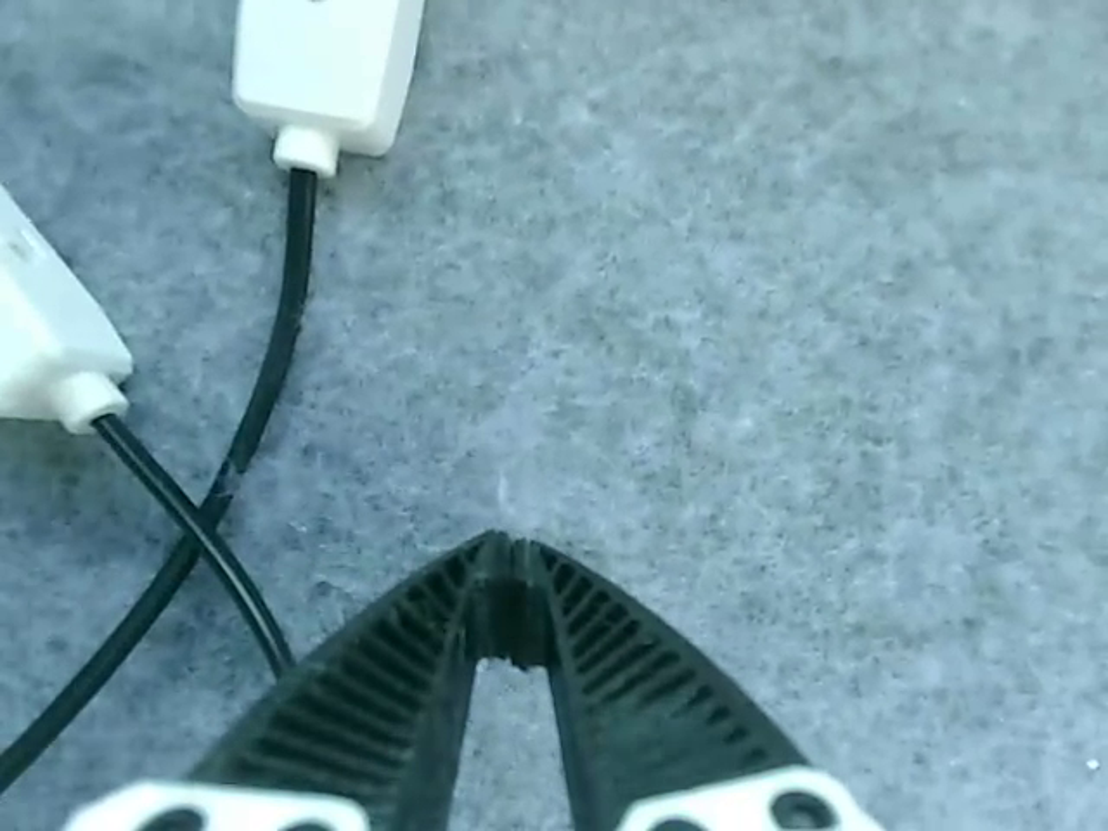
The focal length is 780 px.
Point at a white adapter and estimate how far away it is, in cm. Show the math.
Pixel: (321, 64)
Edges: (234, 89), (407, 89)
Apparent size = 407 - 234 = 173 px
True size ≈ 3.2 cm
Distance from the camera = focal length × true size / apparent size = 780 × 3.2 / 173 = 14.4 cm
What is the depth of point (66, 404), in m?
0.135
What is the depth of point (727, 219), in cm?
16.0
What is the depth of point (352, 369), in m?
0.154
